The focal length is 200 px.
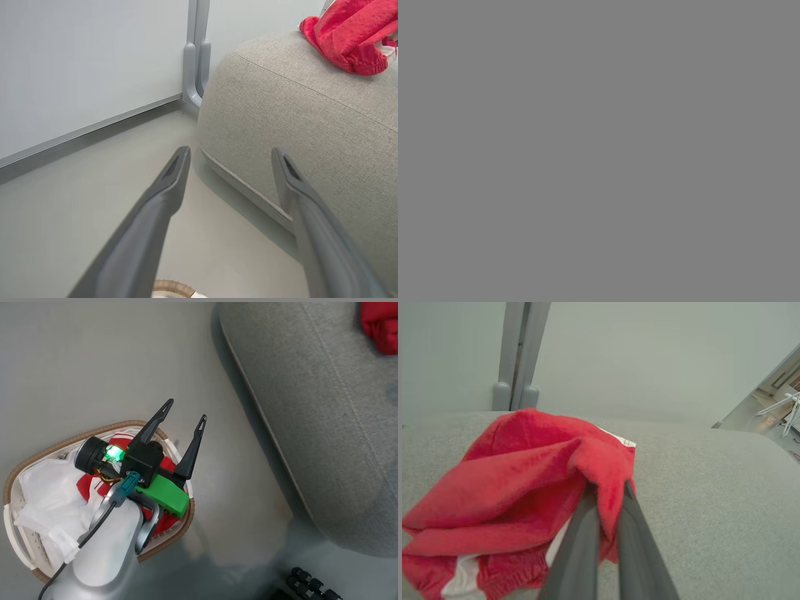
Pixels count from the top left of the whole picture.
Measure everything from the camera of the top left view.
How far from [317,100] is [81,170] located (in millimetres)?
522

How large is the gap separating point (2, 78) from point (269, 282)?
59.5 cm

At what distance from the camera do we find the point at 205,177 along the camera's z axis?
1.771 ft

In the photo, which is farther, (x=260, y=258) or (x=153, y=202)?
(x=260, y=258)

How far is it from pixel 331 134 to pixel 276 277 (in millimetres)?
306

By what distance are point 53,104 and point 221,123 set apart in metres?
0.344

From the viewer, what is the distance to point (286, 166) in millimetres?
87

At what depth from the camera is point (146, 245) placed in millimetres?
65

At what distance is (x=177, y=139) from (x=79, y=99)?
0.264 metres

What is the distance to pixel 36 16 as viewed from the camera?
33.4cm

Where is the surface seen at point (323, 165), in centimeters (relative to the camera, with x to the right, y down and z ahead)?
(17.2, 2.4, 26.2)

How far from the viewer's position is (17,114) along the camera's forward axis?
1.315ft

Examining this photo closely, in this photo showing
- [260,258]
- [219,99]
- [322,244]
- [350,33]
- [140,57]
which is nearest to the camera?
[322,244]

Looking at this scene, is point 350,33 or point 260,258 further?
point 260,258

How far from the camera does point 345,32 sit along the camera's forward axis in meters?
0.245

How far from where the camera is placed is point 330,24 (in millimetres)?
270

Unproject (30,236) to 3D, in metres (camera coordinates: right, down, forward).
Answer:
(-0.311, 0.163, 0.402)

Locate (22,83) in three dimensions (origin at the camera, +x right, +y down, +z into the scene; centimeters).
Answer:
(-31.0, -11.6, 37.8)

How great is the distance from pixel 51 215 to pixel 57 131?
0.178 meters

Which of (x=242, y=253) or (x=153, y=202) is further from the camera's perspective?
(x=242, y=253)

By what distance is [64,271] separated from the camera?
1.213 feet

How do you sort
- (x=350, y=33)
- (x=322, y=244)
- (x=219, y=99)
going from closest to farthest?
1. (x=322, y=244)
2. (x=350, y=33)
3. (x=219, y=99)

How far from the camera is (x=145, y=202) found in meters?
0.075
